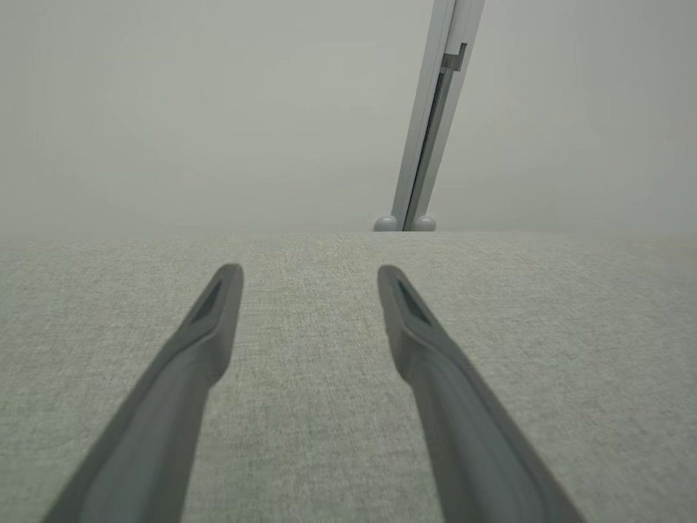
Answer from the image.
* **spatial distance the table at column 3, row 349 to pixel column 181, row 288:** 8.4 cm.
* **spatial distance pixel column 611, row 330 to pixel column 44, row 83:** 61.5 cm.
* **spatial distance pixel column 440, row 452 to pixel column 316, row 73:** 49.3 cm.
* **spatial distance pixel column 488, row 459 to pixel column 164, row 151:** 53.4 cm.
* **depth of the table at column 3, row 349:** 14.5 cm.
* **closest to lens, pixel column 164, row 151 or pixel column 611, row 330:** Pixel column 611, row 330.
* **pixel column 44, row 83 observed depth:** 39.7 cm.
